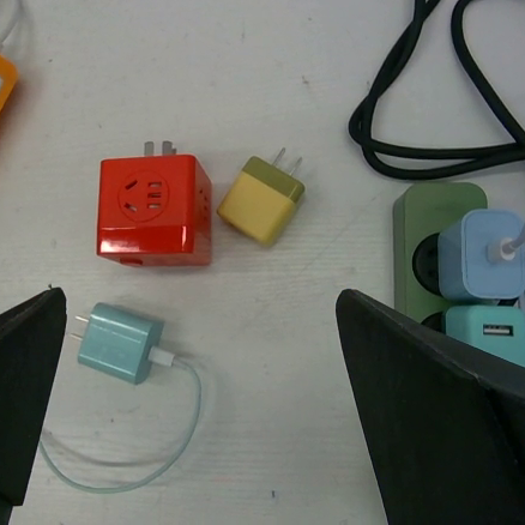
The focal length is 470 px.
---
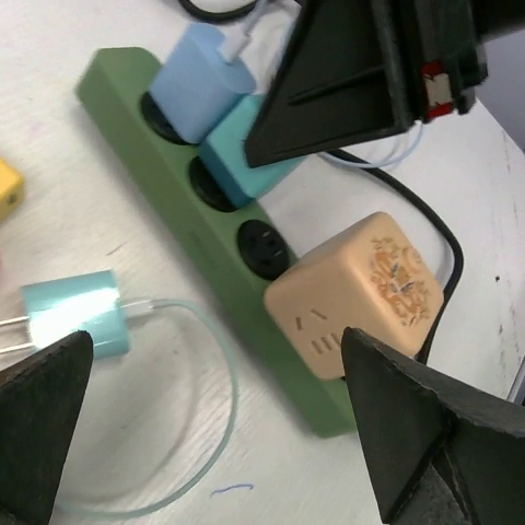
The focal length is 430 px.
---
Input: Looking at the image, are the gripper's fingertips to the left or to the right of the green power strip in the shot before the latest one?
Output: Left.
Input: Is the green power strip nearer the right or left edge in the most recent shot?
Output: Left.
